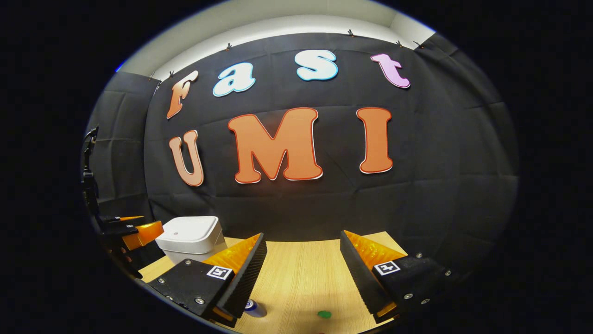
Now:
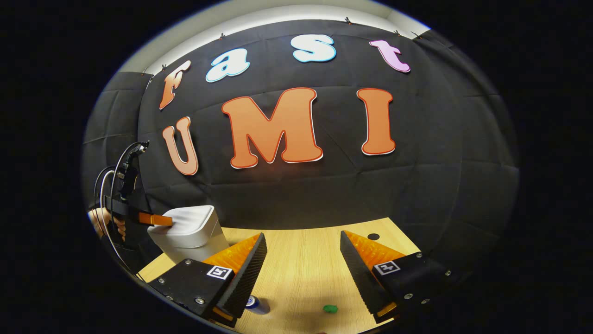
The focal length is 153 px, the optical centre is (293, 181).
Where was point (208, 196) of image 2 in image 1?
[211, 207]
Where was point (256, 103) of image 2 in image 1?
[261, 121]
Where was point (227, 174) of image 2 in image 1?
[231, 188]
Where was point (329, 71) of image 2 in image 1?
[331, 90]
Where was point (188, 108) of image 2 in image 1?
[195, 120]
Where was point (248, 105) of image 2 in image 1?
[253, 123]
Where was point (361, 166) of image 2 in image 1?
[359, 184]
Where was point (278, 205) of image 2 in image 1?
[279, 219]
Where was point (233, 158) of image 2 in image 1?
[237, 173]
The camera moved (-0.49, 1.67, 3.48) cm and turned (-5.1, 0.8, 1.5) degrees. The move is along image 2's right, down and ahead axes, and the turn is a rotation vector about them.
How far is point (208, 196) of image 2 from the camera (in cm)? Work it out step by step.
In image 1: (211, 207)
Lens distortion: too large to triangulate
Depth by eye ≈ 65.4 cm
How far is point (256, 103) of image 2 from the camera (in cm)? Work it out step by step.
In image 1: (261, 121)
Lens distortion: too large to triangulate
Depth by eye ≈ 47.9 cm
